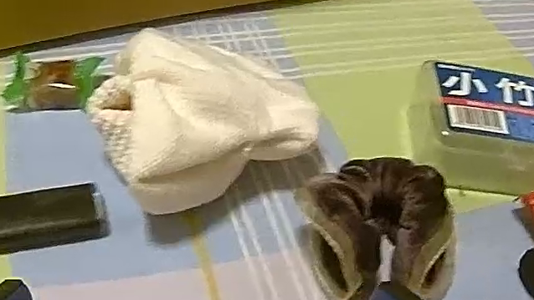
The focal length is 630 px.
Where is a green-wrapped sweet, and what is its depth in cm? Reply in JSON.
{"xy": [51, 83], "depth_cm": 27.6}
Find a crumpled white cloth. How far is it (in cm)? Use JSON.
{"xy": [202, 126], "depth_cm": 21.7}
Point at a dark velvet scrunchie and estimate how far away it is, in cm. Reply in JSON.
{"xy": [378, 231], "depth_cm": 21.0}
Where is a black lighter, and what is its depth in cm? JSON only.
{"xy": [2, 222], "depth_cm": 22.3}
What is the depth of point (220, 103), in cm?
22.4
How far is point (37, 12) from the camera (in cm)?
29.7
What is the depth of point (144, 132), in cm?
20.8
